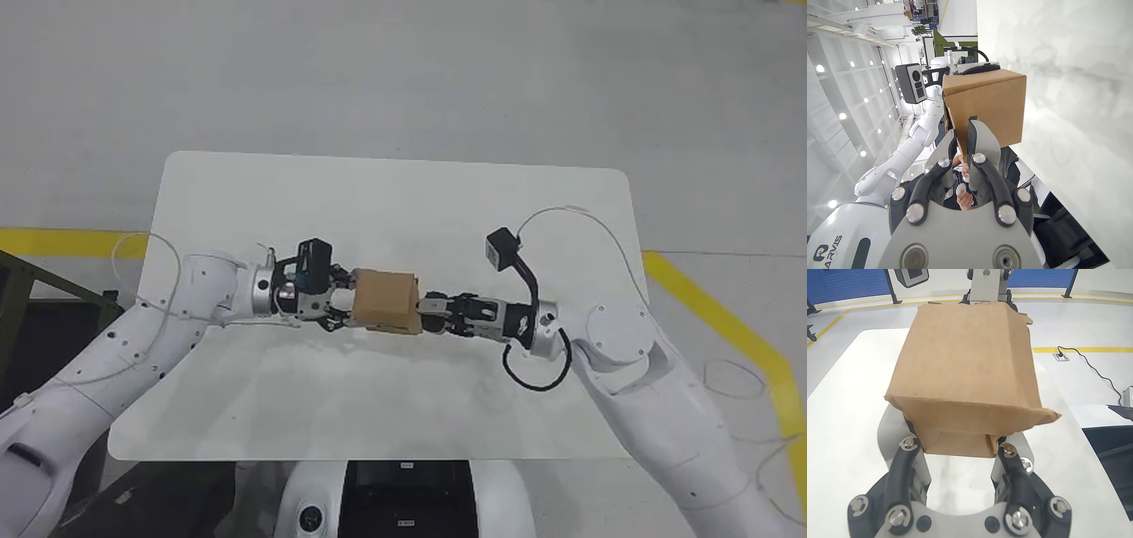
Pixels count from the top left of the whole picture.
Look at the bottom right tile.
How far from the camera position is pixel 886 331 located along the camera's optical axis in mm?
572

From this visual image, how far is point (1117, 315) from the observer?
2324 mm

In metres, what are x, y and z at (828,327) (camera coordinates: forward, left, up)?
(2.104, 2.024, 1.111)

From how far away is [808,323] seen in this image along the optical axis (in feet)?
7.395

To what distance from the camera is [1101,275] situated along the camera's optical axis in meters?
2.605

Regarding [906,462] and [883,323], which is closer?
[906,462]

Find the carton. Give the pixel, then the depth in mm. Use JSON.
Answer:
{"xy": [962, 366], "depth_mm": 79}

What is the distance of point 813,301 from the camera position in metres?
2.466

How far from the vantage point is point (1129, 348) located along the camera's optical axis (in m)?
1.720

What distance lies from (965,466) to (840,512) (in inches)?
7.56

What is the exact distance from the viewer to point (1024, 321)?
0.105 metres

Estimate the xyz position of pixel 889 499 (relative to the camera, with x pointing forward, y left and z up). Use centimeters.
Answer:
(6.1, 3.3, -4.0)

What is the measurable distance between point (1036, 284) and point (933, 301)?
67.31 inches

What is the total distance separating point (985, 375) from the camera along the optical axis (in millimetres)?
76

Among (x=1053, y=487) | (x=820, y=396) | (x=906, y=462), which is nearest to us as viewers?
(x=906, y=462)

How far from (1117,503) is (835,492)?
0.427 metres

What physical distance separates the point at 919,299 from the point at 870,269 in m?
0.805

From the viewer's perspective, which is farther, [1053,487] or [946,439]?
[1053,487]
